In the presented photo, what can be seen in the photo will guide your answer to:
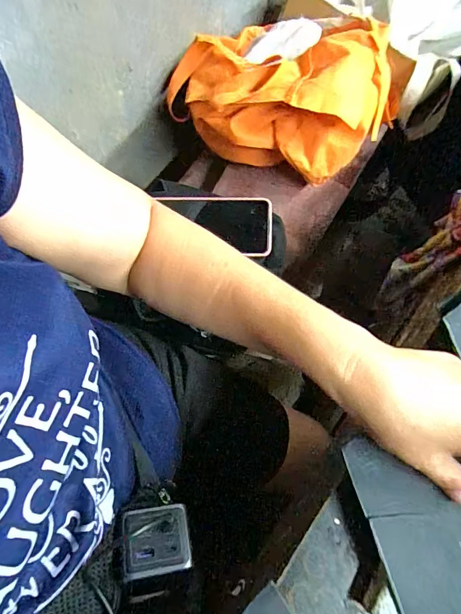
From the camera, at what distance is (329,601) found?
0.866 ft

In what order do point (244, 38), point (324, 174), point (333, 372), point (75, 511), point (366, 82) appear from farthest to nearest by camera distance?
1. point (244, 38)
2. point (324, 174)
3. point (366, 82)
4. point (75, 511)
5. point (333, 372)

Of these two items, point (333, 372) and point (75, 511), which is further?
point (75, 511)

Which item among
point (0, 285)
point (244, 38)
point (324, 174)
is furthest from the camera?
point (244, 38)

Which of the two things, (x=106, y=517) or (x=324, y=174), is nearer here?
(x=106, y=517)

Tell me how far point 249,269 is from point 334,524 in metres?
0.195

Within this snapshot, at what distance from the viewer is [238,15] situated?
663 millimetres

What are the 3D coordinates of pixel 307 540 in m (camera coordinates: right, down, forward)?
(0.054, 0.169, 0.275)

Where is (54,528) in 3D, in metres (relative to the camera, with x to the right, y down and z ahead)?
(-0.120, 0.152, 0.252)

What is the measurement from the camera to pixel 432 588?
0.830 feet

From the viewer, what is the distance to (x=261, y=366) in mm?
531

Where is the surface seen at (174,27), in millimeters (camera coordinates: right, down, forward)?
(-82, -389, 556)

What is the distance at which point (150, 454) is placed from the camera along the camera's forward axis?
35.5cm

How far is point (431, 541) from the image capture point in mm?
261

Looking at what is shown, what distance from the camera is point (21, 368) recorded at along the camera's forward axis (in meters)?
0.200

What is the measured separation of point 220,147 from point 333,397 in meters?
0.432

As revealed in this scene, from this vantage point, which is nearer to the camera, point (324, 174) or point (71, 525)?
point (71, 525)

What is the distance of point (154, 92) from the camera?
60.2cm

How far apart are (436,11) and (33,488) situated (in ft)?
2.797

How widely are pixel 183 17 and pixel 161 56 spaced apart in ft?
0.195

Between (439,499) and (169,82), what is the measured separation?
2.061 ft

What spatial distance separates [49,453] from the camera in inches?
8.65

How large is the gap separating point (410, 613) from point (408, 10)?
0.790 metres
